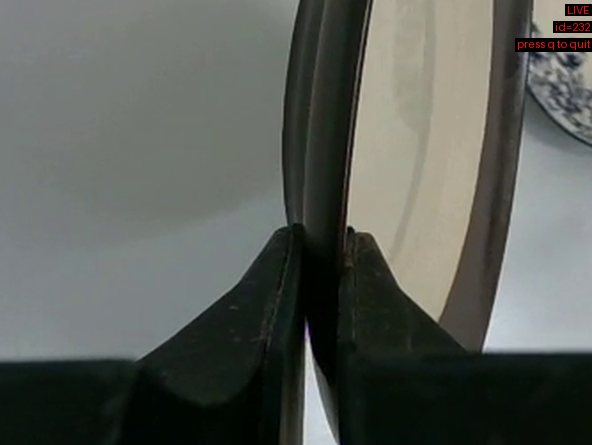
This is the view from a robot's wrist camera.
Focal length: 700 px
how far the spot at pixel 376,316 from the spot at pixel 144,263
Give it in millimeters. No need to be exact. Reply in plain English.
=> 258 millimetres
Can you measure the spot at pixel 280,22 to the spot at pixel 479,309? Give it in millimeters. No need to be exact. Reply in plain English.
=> About 183 millimetres, straight-line.
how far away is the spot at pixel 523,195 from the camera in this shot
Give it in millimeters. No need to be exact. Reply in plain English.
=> It's 420 millimetres away.
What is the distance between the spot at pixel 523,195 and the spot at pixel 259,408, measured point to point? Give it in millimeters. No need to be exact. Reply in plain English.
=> Roughly 382 millimetres.
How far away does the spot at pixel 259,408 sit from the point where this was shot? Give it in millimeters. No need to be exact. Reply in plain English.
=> 68 millimetres.
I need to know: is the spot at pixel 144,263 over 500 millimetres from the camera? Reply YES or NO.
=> NO
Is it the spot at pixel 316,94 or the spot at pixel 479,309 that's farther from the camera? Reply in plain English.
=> The spot at pixel 479,309.
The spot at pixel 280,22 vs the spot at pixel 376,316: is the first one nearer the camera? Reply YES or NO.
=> NO
